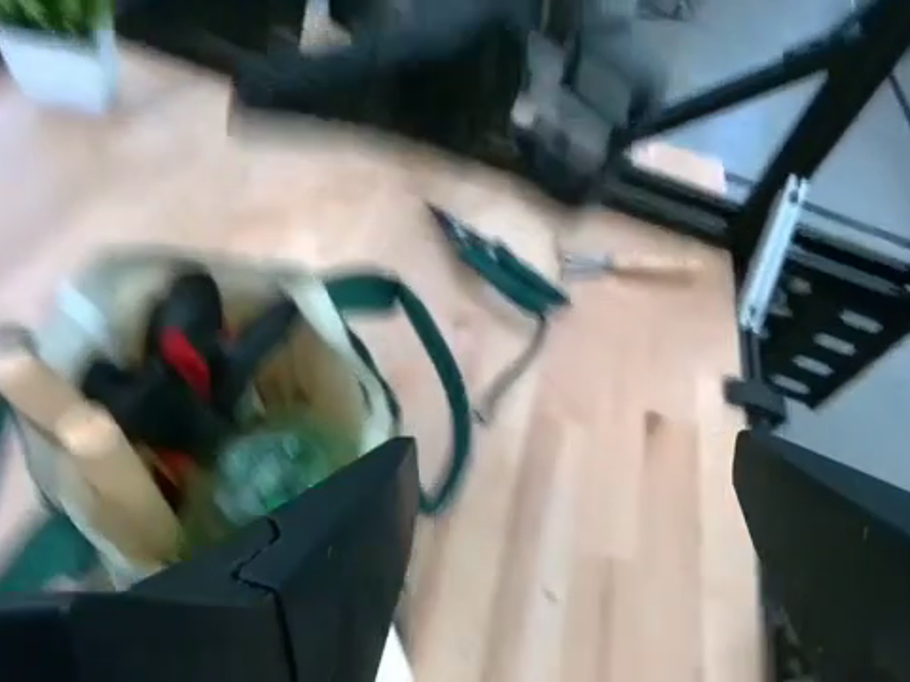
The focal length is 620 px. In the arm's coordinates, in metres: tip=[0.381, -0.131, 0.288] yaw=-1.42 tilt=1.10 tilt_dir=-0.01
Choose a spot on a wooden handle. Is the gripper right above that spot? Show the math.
Wooden handle: pixel (65, 446)
Where the gripper would land: below the picture
Gap right in the picture ≈ -0.141 m
Gap up in the picture ≈ 0.066 m
Picture right, in the arm's axes = (cos(yaw), sin(yaw)) = (cos(-1.42), sin(-1.42)) = (0.150, -0.989)
Picture up, in the arm's axes = (-sin(yaw), cos(yaw)) = (0.989, 0.150)
Move = gap right * picture right + gap up * picture up = -0.141 * (0.150, -0.989) + 0.066 * (0.989, 0.150) = (0.044, 0.149) m
New position = tip + move = (0.381, -0.131) + (0.044, 0.149) = (0.425, 0.018) m
Distance to move = sqrt(0.044^2 + 0.149^2) = 0.155 m
Lined up (within 0.02 m)? 0.155 >= 0.02, so no
